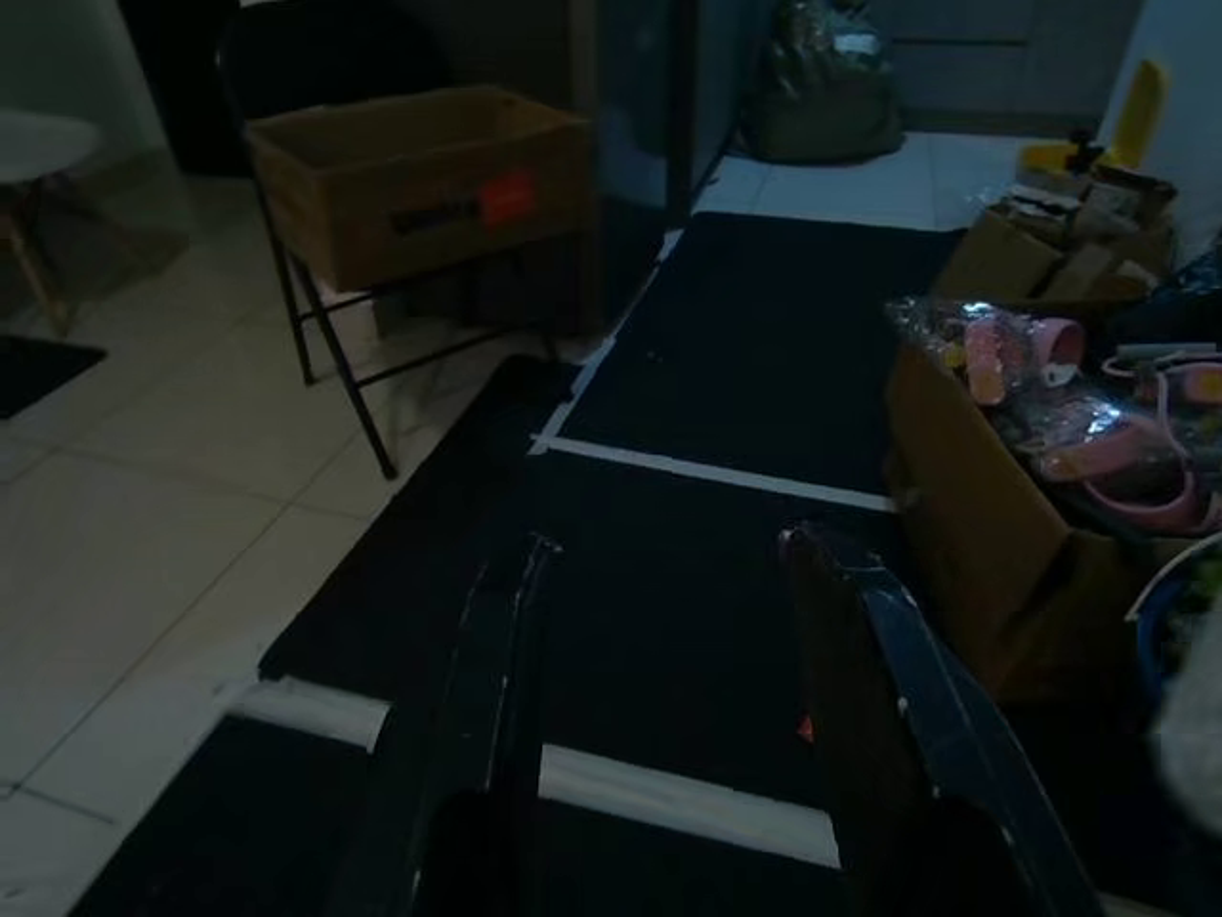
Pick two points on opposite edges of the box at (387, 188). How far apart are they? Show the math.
Real size ≈ 50.4 cm
Opposite edges: (271, 212), (593, 147)
Apparent size = √((593 - 271)² + (212 - 147)²) = 328 px
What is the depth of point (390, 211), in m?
1.083
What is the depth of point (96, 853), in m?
0.886
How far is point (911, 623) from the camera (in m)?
0.079
